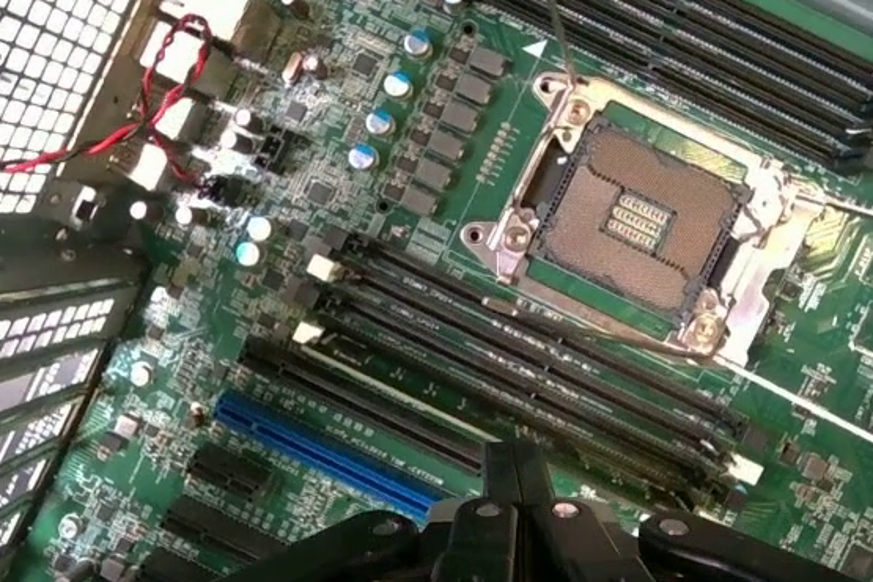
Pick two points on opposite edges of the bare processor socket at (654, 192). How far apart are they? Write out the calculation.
Real size ≈ 7.7 cm
Edge pixels: (590, 324), (690, 119)
Size in pixels = √((690 - 590)² + (324 - 119)²) = 228 px
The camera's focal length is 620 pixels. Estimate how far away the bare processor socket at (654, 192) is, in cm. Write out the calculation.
Distance from the camera = focal length × real size / size in pixels = 620 × 7.7 / 228 = 20.9 cm
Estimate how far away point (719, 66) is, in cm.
20.5
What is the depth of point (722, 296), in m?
0.20
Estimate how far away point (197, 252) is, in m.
0.21
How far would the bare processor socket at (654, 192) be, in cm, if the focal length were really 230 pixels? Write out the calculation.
Distance from the camera = focal length × real size / size in pixels = 230 × 7.7 / 228 = 7.8 cm
